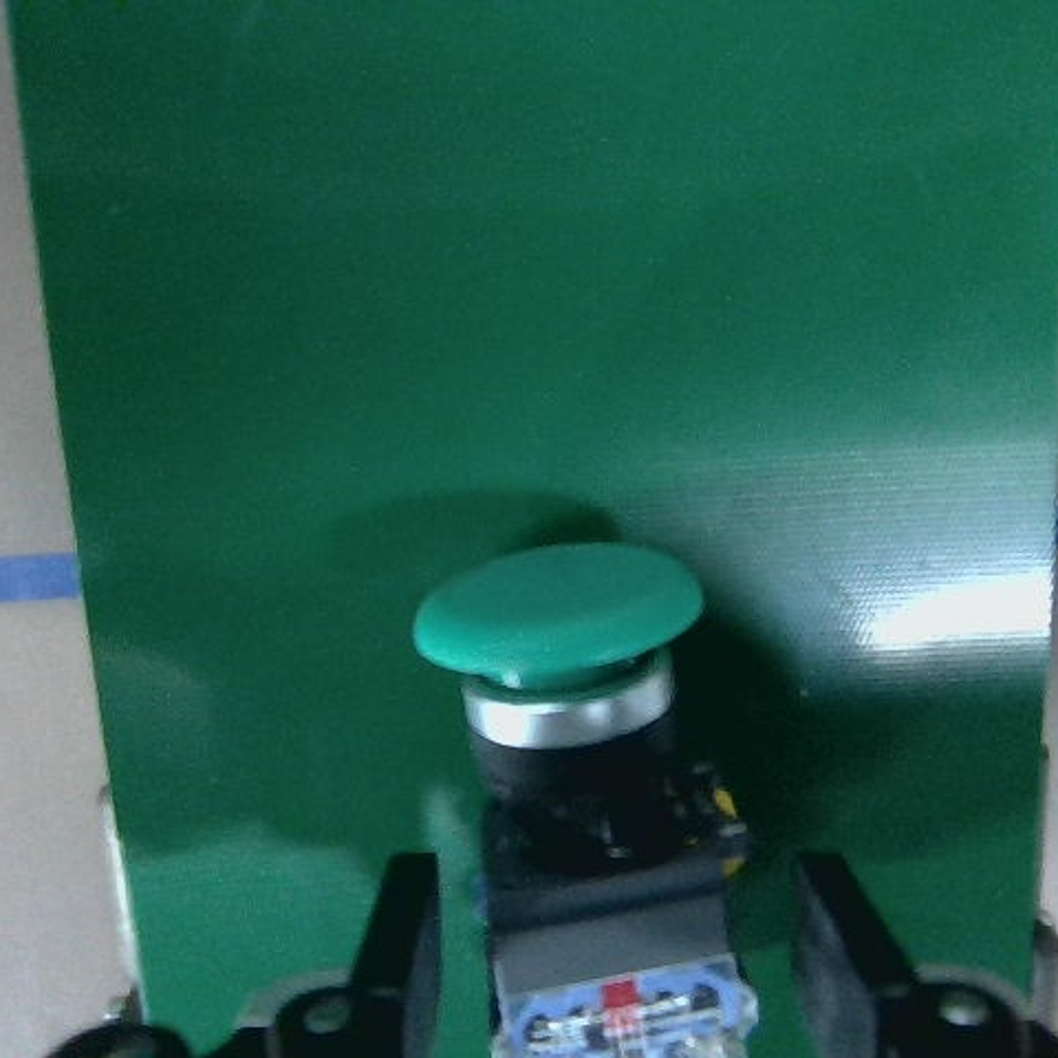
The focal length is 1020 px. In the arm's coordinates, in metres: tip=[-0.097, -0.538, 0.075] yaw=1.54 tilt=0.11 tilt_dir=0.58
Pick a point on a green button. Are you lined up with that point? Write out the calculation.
Green button: at (547, 618)
Going straight down, the gripper lands at: (624, 899)
Gap right in the image ≈ -0.013 m
Gap up in the image ≈ 0.049 m
Image right, in the arm's axes = (cos(yaw), sin(yaw)) = (cos(1.54), sin(1.54)) = (0.031, 1.000)
Image up, in the arm's axes = (-sin(yaw), cos(yaw)) = (-1.000, 0.031)
Move = gap right × image right + gap up × image up = -0.013 × (0.031, 1.000) + 0.049 × (-1.000, 0.031) = (-0.049, -0.011) m
Goal = tip + move = (-0.097, -0.538) + (-0.049, -0.011) = (-0.146, -0.549) m
Length of the move = √((-0.049)² + (-0.011)²) = 0.050 m
Lined up (within 0.02 m)? 0.050 ≥ 0.02, so no
